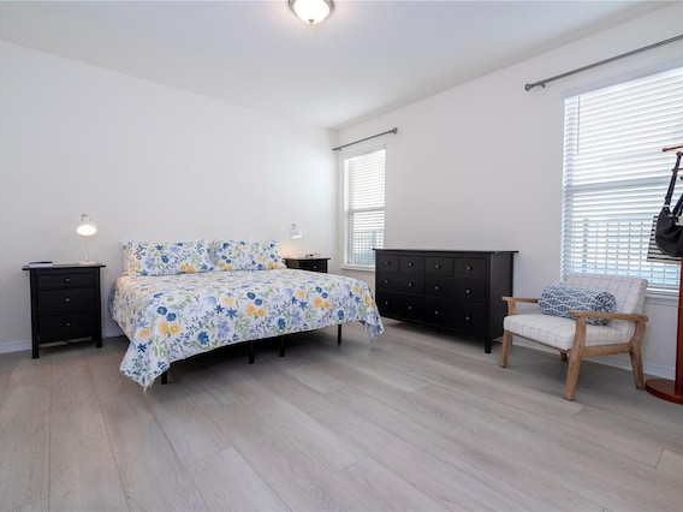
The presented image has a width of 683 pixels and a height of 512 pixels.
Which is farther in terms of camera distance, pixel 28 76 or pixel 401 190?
pixel 401 190

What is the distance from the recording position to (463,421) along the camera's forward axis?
6.35 ft

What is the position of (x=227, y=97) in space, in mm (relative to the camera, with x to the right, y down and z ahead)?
(-1354, -1889, 4267)

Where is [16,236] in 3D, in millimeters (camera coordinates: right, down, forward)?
(-2883, -177, 3210)

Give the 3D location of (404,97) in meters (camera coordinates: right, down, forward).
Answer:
(0.75, -1.87, 4.18)

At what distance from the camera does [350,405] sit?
7.00ft

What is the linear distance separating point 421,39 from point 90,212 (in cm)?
349

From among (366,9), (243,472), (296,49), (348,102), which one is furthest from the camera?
(348,102)

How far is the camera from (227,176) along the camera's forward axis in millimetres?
4440

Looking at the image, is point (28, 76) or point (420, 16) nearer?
point (420, 16)

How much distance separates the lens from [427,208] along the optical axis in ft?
13.7

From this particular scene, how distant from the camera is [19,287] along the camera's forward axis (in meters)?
3.24

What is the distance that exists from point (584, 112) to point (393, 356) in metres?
2.63

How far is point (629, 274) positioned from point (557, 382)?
110cm

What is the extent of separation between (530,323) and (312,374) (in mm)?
1627

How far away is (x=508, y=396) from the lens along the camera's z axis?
2.26m

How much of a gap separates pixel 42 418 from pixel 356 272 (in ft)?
12.4

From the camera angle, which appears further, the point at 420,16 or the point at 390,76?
the point at 390,76

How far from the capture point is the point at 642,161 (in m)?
2.67

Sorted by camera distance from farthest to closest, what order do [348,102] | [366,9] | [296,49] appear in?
1. [348,102]
2. [296,49]
3. [366,9]

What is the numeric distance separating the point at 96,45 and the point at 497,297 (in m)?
4.19

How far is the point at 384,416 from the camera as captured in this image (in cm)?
200

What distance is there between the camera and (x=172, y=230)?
13.2ft
